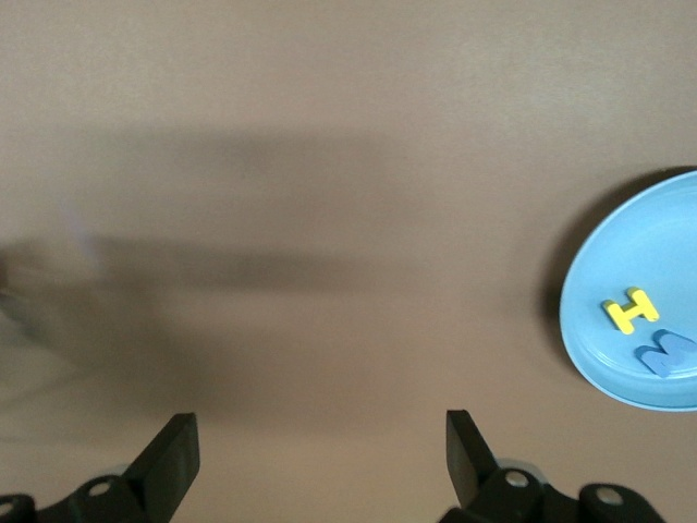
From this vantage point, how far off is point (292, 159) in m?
About 0.328 metres

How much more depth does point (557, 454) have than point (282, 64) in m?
About 0.089 metres

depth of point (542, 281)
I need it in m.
About 0.341 metres

